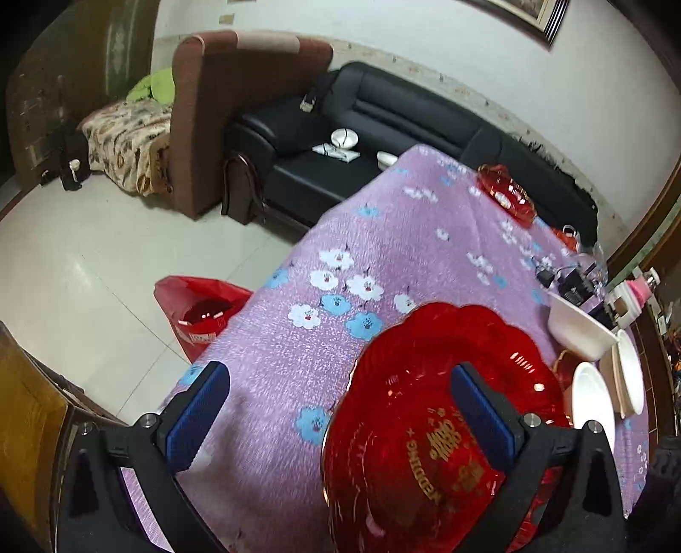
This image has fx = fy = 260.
Does the point at column 214, row 126 sit beyond the 50 cm mark from the camera?
Answer: Yes
Does the point at column 426, row 96 sit beyond the 60 cm mark from the camera?
Answer: Yes
Does the point at column 493, row 290 sit beyond the 60 cm mark from the camera?
Answer: No
Does the point at column 427, row 285 sit beyond the 10 cm mark from the camera?
Answer: Yes
Does the point at column 502, row 299 sit beyond the 10 cm mark from the camera?
Answer: Yes
Does the point at column 419, row 423 sit beyond the 8 cm mark from the camera?
Answer: Yes
Check: the point at column 281, row 447 nearer than 6 cm to camera?
Answer: No
distance the point at column 502, row 299 and the point at column 427, row 285
Answer: Close to 11.6 cm.
